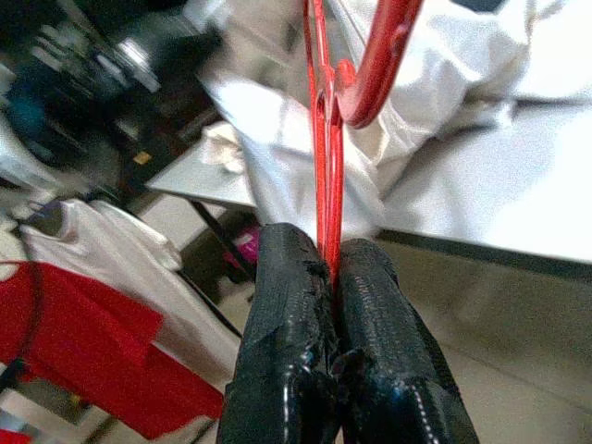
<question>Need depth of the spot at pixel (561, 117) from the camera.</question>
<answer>27.6 cm.</answer>
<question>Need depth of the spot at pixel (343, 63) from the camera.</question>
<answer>7.9 cm.</answer>
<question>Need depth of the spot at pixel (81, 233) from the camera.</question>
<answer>73.0 cm.</answer>
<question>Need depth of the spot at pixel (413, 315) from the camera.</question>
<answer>6.5 cm.</answer>
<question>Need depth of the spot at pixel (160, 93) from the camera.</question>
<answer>18.7 cm.</answer>
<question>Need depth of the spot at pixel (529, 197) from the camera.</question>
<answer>23.8 cm.</answer>
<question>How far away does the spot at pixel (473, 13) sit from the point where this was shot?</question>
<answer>27.4 cm.</answer>
